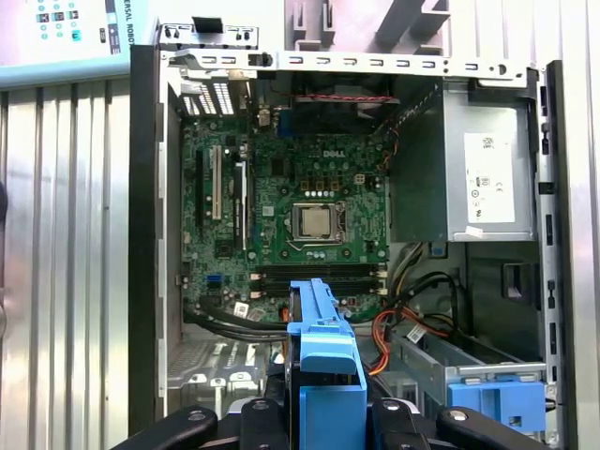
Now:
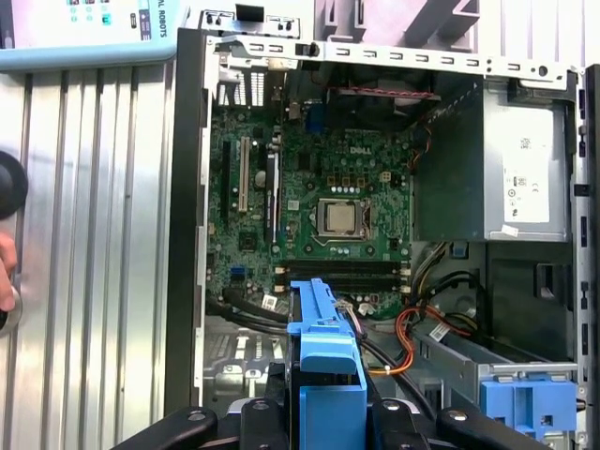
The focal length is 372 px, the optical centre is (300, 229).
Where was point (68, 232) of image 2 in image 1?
[49, 246]
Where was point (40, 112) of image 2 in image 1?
[17, 129]
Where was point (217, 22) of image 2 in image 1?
[176, 36]
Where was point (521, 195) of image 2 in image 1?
[485, 195]
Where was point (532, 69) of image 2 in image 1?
[491, 68]
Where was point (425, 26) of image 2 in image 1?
[395, 26]
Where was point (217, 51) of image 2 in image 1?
[173, 64]
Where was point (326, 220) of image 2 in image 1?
[301, 225]
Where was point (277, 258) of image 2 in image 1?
[254, 264]
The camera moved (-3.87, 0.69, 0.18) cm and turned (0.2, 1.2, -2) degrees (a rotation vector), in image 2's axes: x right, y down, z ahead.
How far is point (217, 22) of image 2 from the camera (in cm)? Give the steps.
In image 1: (176, 36)
Lens distortion: small
Corrected for the turn = (176, 36) rotated by (-0.2, -1.2, 2) degrees = (174, 32)
Shift in x = 174 - 217 = -43 px
Pixels from centre = 174 - 300 = -126 px
Depth = (focal length · move right - pixels from centre · move ahead) / shift = (372 · (-3.87) - (-126) · 0.18) / (-43) = (-1439.64 - (-22.68)) / (-43) = -1416.96 / (-43) = 33.0 cm
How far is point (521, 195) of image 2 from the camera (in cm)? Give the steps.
In image 1: (485, 195)
Lens distortion: small
Corrected for the turn = (485, 195) rotated by (-0.2, -1.2, 2) degrees = (476, 203)
Shift in x = 476 - 521 = -45 px
Pixels from centre = 476 - 300 = 176 px
Depth = (focal length · move right - pixels from centre · move ahead) / shift = (372 · (-3.87) - 176 · 0.18) / (-45) = (-1439.64 - 31.68) / (-45) = -1471.32 / (-45) = 32.7 cm
